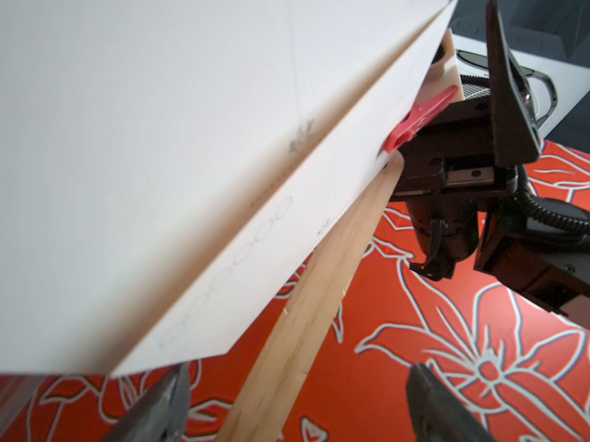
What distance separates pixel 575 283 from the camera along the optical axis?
0.664ft

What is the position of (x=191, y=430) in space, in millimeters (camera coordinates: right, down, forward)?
(-156, 297, 431)

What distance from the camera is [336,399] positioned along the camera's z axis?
0.433 m

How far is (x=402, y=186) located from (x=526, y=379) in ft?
1.392

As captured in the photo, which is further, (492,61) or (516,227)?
(516,227)

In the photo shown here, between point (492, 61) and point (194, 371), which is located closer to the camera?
point (492, 61)

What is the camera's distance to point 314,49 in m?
0.063

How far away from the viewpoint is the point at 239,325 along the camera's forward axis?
0.131 metres

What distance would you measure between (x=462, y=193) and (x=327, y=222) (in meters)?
0.108

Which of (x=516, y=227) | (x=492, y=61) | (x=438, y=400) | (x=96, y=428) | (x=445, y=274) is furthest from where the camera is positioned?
(x=96, y=428)

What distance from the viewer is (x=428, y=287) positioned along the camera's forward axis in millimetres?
487

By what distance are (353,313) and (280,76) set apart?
18.43 inches

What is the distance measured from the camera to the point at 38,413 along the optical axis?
17.81 inches

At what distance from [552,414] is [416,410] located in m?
0.502

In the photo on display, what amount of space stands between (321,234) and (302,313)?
4.3 cm

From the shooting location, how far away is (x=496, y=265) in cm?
24.7

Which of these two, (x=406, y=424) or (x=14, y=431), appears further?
(x=14, y=431)

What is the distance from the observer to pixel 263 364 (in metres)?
0.149

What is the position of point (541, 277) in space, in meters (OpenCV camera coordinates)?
(0.195, 0.042, 0.221)

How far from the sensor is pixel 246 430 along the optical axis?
139mm

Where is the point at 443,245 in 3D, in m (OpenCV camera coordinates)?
(0.132, 0.020, 0.249)

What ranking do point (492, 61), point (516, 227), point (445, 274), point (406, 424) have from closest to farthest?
point (492, 61), point (516, 227), point (445, 274), point (406, 424)

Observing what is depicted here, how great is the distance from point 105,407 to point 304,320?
479 millimetres
